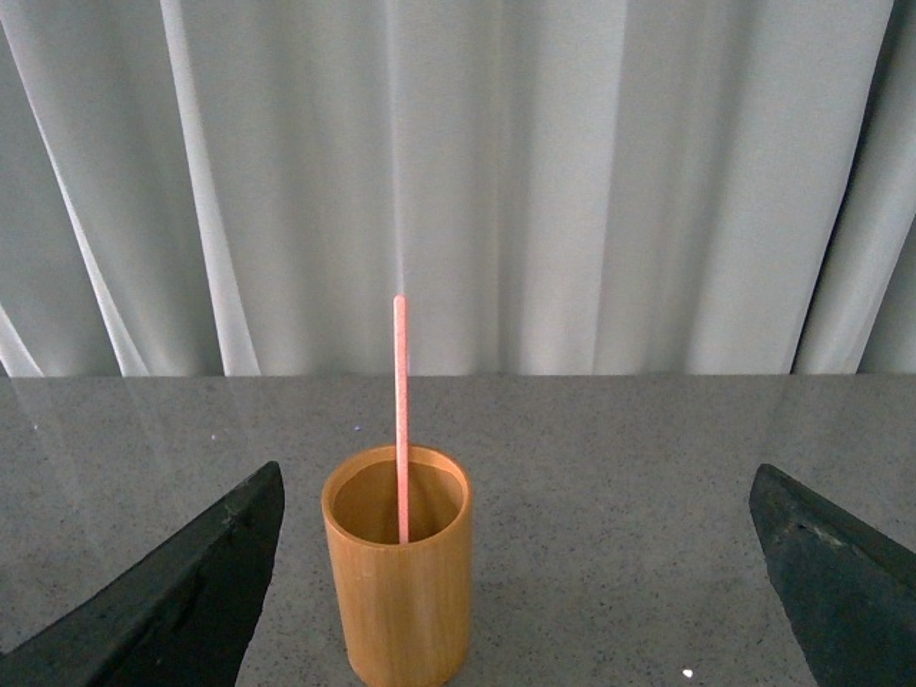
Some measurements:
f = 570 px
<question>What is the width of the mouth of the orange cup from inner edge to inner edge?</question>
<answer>2.9 in</answer>
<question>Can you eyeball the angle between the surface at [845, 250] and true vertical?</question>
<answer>2°</answer>
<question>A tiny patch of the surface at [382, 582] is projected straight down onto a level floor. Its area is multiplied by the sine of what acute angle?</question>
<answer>1°</answer>
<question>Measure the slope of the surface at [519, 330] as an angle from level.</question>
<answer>89°</answer>
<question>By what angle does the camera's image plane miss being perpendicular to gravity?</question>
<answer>61°</answer>
